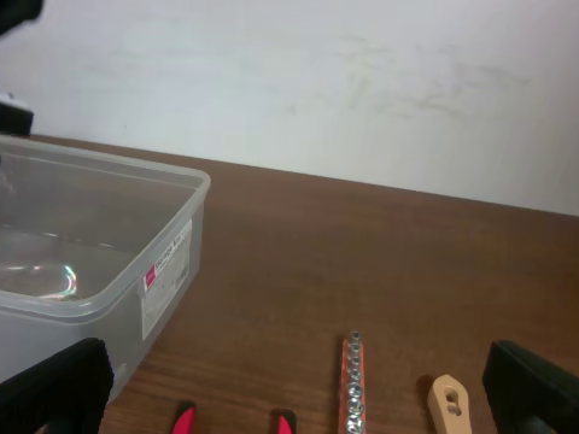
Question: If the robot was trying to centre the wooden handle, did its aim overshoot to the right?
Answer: no

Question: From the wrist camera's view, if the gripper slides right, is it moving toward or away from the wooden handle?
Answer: toward

